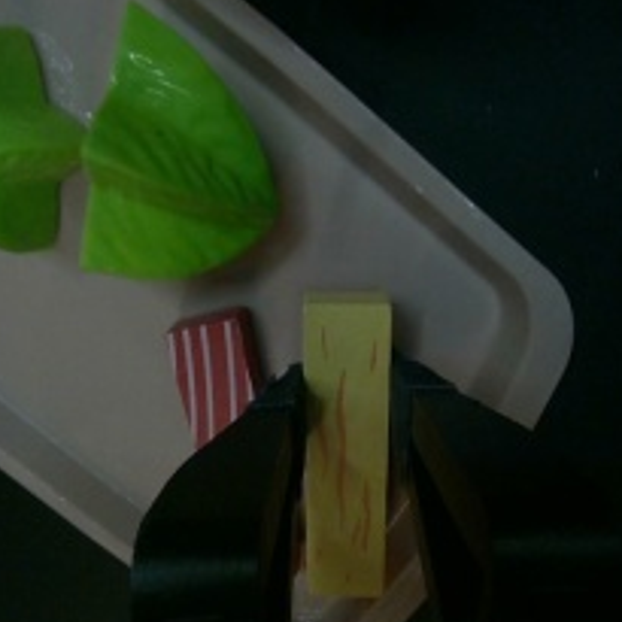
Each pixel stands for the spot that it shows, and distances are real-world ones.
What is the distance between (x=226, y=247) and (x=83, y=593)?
142 millimetres

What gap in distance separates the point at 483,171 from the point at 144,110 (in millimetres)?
92

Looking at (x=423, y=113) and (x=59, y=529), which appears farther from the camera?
(x=59, y=529)

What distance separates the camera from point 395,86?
13.6 centimetres

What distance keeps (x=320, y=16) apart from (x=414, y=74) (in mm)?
29

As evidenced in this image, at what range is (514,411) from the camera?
0.465 ft

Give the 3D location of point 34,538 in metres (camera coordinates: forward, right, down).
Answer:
(0.196, -0.114, 0.070)

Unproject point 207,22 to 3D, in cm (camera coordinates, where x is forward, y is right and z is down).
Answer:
(13.3, -2.8, -5.9)

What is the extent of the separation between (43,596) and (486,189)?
213 millimetres

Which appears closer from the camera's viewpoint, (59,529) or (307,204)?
(307,204)

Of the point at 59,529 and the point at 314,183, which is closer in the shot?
the point at 314,183

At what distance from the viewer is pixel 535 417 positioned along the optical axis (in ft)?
0.462

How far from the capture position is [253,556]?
0.070 m

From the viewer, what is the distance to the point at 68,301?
6.58 inches

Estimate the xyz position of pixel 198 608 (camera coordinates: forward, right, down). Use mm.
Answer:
(70, -17, 33)

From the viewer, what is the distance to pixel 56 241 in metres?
0.158

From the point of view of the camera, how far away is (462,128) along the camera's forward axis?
0.135m

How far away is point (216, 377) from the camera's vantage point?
0.153 meters

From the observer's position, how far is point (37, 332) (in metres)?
0.172

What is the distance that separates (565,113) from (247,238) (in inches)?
3.61

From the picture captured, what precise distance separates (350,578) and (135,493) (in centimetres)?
8.8
